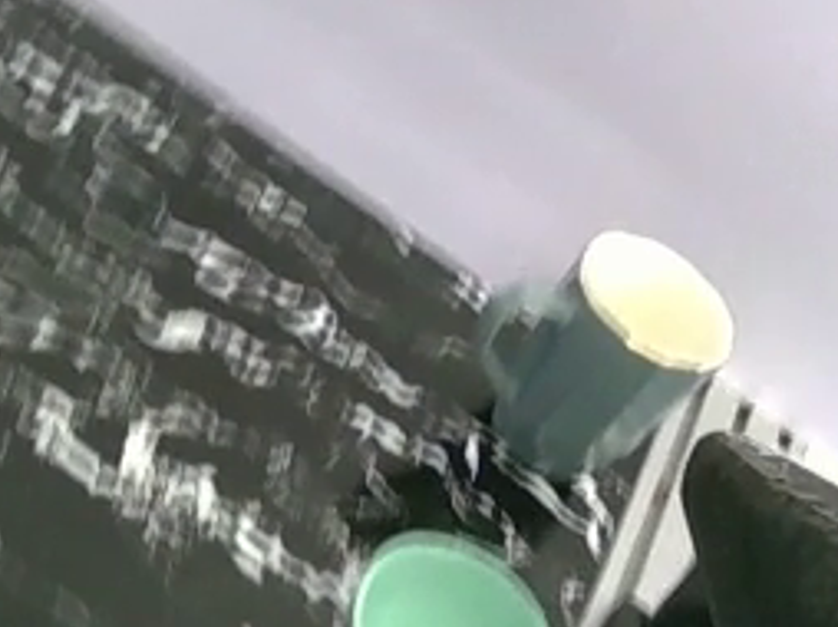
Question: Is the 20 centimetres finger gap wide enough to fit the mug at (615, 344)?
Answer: Yep

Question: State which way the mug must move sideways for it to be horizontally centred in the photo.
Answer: left

